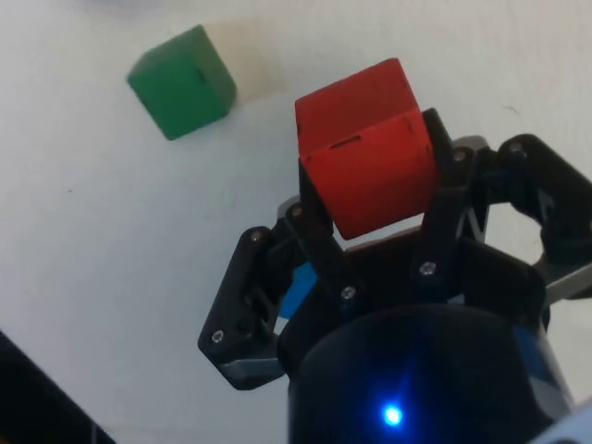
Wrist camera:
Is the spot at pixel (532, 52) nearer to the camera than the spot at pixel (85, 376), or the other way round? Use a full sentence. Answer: In the comparison between the spot at pixel (85, 376) and the spot at pixel (532, 52), the closer to the camera is the spot at pixel (532, 52).
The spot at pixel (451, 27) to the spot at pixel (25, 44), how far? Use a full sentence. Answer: A straight line from the spot at pixel (451, 27) to the spot at pixel (25, 44) would be 29.9 cm long.
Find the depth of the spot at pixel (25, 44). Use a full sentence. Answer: Measured from the camera, the spot at pixel (25, 44) is 40.5 cm away.
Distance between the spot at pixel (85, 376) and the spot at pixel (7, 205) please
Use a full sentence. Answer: The straight-line distance between the spot at pixel (85, 376) and the spot at pixel (7, 205) is 22.8 cm.
